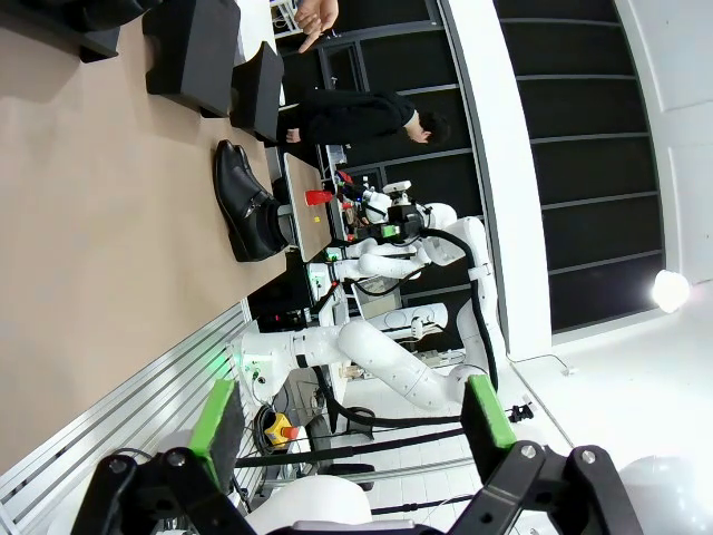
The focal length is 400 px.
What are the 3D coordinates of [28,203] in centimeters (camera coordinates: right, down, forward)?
(-31.3, -6.7, 29.1)

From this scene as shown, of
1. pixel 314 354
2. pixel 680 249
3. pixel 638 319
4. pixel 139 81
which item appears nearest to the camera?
pixel 139 81

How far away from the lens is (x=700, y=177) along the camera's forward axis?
116.93 inches

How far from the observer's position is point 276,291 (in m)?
2.168

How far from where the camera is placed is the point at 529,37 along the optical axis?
12.486ft

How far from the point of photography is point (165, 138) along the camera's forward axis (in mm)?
598

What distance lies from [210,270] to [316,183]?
2146 millimetres

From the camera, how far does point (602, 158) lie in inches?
155.47

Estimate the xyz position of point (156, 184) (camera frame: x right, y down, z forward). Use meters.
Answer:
(-0.305, -0.136, 0.557)

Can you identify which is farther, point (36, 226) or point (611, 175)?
point (611, 175)

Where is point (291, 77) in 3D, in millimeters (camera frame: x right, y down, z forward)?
(-785, -2386, 4485)

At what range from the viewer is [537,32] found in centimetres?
378.0

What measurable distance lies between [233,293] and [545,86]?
4474mm

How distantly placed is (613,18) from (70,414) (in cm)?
580.4

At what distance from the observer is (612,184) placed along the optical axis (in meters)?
3.982

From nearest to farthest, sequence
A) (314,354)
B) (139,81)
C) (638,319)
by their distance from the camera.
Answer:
(139,81) → (314,354) → (638,319)

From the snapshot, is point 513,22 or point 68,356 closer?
point 68,356

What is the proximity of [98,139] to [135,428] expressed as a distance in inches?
18.17

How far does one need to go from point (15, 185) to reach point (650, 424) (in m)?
3.575

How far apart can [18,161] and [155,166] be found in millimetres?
287

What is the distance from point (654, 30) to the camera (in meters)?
2.946

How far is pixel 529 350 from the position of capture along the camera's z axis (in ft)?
14.224
